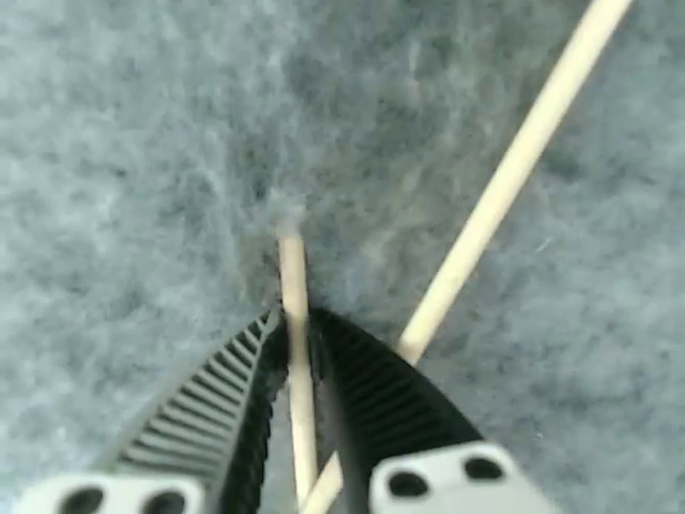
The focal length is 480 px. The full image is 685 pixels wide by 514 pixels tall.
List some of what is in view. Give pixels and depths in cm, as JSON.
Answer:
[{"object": "held chopstick", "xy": [290, 269], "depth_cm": 12.9}, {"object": "slanted chopstick", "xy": [498, 193], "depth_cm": 12.1}]

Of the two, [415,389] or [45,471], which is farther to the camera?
[45,471]

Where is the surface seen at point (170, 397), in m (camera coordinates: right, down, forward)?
(-0.034, 0.027, 0.096)

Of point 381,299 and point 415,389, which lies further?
point 381,299

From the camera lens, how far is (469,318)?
13.7cm

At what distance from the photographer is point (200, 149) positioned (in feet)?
0.383

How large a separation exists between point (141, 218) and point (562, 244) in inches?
4.32

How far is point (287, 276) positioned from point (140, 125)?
5.1 centimetres

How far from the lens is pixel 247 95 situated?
0.368 ft

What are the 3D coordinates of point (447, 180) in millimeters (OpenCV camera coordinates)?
(27, -20, 122)

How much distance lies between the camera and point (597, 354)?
0.469 feet

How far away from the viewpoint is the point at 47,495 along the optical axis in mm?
71

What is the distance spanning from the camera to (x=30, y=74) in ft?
0.355

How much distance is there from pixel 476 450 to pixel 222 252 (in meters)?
0.079

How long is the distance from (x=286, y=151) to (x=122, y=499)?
0.079 meters

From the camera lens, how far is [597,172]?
121 millimetres

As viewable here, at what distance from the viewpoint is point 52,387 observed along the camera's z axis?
140 mm
